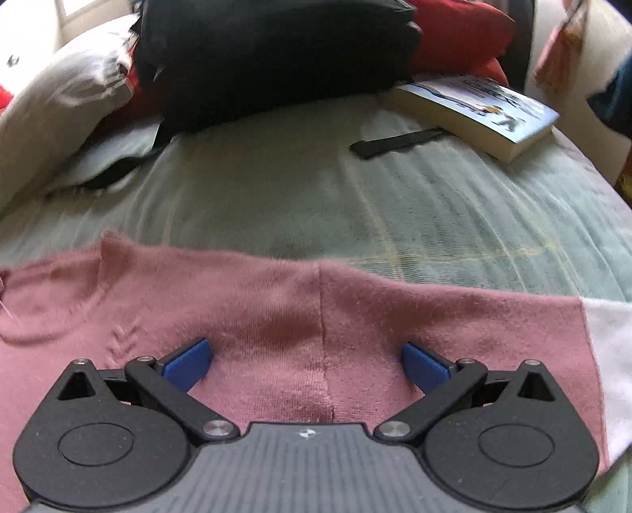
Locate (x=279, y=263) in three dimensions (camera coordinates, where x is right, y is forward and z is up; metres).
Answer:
(-0.020, 0.168, -0.004)

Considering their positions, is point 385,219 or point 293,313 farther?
point 385,219

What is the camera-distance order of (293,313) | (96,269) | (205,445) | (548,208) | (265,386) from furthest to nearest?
(548,208), (96,269), (293,313), (265,386), (205,445)

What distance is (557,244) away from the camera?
0.640ft

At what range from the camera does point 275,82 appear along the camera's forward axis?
0.966ft

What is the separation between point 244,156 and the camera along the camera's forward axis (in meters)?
0.28

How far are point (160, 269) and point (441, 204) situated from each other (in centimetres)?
21.1

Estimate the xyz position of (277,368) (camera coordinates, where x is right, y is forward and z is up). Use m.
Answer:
(-0.018, 0.130, -0.051)

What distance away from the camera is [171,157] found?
29.8 cm

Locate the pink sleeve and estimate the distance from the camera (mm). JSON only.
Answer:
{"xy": [459, 330], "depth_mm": 143}

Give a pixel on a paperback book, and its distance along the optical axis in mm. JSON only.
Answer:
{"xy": [479, 113], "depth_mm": 303}

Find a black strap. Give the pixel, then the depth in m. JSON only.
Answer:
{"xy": [394, 143], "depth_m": 0.282}

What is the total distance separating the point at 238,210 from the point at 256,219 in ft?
0.07

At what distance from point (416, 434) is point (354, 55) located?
1.150 feet

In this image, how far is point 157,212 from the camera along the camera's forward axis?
232 mm

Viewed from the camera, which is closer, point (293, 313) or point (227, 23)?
point (293, 313)

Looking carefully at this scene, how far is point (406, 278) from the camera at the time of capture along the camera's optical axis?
17.4 cm

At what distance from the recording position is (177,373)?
0.310 feet

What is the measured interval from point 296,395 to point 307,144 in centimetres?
23.4

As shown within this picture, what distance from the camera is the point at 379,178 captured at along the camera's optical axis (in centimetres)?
24.1
